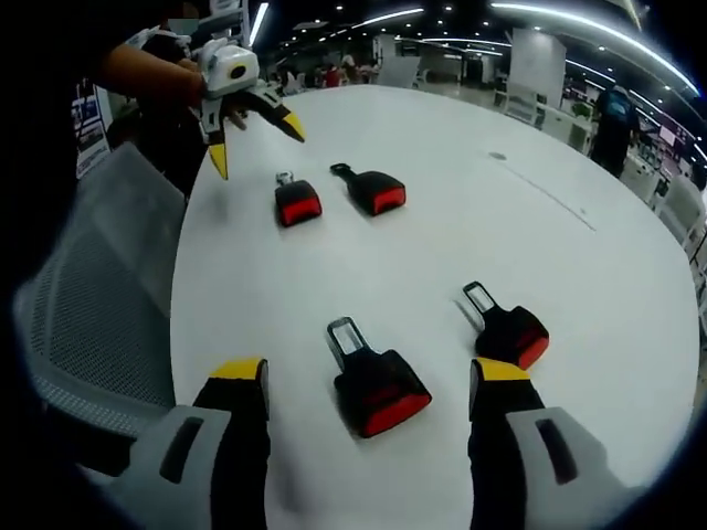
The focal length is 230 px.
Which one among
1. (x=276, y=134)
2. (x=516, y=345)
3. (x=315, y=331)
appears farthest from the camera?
(x=276, y=134)

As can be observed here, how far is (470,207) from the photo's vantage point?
27.1 centimetres

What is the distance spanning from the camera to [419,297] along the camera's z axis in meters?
0.191

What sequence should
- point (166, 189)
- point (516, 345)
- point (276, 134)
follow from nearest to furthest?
point (516, 345) → point (166, 189) → point (276, 134)

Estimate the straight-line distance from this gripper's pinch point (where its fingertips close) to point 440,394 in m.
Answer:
0.060

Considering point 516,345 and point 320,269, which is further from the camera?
point 320,269

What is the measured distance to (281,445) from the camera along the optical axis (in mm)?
115

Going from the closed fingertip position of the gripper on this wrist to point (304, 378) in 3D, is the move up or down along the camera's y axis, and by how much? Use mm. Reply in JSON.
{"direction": "down", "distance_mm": 23}

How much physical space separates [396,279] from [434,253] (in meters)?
0.051

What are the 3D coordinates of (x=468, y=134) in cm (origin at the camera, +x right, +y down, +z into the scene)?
(27.6, -32.3, 48.5)

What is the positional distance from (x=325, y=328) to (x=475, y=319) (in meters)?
0.122

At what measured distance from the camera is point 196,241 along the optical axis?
27.3 cm

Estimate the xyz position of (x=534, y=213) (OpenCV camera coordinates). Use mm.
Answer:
(245, -67, 258)

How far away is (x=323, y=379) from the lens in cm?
15.0

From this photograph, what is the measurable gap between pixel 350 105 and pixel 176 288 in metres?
0.870

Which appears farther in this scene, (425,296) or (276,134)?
(276,134)

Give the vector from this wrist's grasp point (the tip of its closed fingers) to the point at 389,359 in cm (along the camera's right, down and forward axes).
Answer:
(1.4, 0.1, 1.3)

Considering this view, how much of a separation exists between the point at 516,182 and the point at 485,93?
172.93 inches

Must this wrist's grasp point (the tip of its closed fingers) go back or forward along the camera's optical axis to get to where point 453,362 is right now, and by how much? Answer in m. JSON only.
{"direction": "forward", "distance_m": 0.024}

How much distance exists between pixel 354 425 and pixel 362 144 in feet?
1.532

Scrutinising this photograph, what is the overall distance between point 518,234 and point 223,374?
30.2cm

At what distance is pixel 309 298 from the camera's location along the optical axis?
19.9 cm

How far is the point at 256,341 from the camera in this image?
0.172 m

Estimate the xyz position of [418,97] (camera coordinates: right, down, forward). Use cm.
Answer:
(27.5, -77.8, 89.1)

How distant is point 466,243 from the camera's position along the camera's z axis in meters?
0.228

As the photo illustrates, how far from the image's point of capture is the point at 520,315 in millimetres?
142

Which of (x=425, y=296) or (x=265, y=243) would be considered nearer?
(x=425, y=296)
